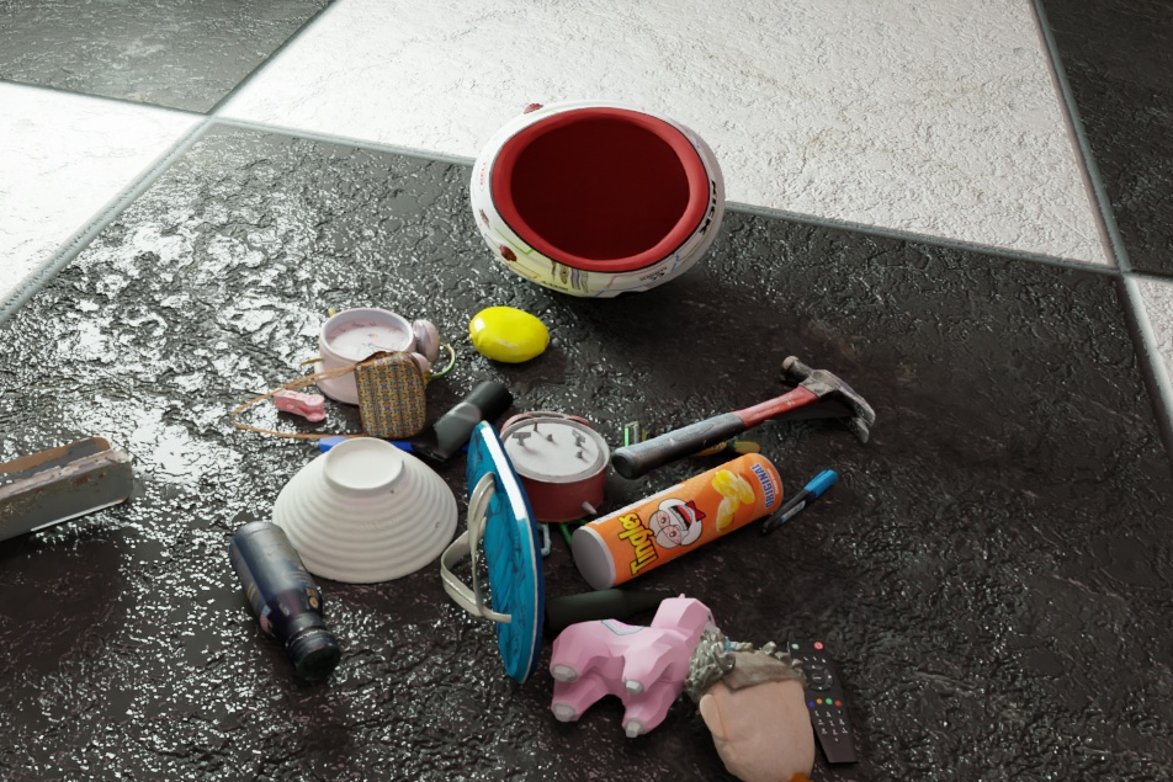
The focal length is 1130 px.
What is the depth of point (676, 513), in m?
1.04
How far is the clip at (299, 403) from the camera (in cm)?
118.9
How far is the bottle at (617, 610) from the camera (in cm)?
100.4
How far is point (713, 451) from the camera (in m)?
1.18
